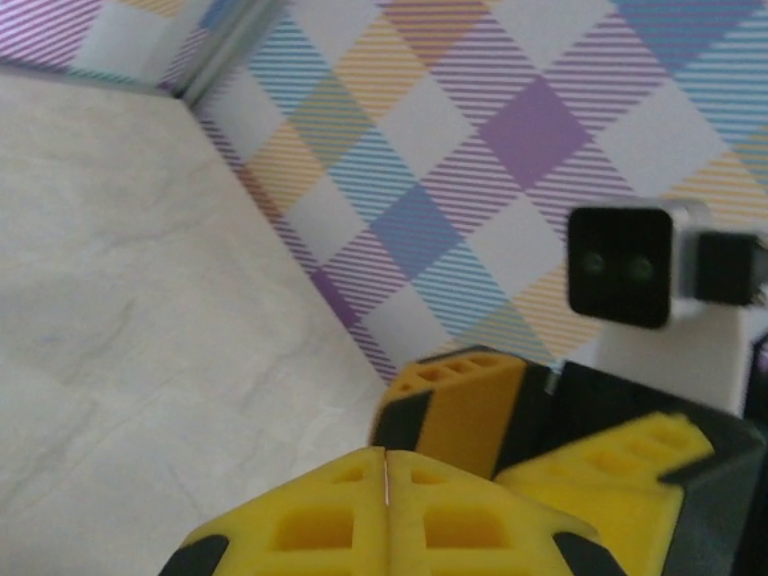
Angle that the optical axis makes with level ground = 26 degrees
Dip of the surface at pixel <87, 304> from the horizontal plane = 0 degrees
